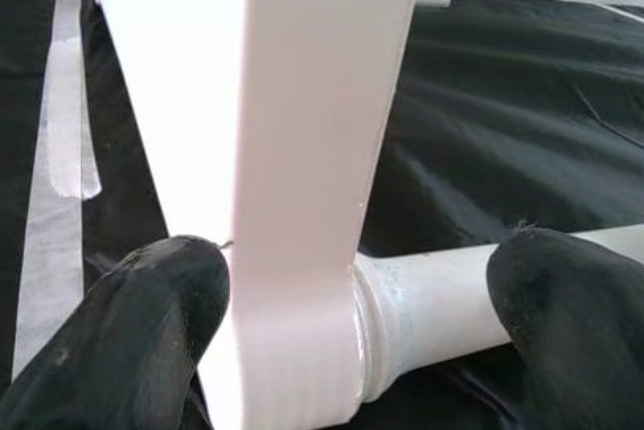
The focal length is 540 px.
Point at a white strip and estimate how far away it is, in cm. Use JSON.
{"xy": [52, 263], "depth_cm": 22.8}
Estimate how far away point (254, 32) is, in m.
0.104
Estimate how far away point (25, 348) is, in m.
0.191
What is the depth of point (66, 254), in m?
0.234
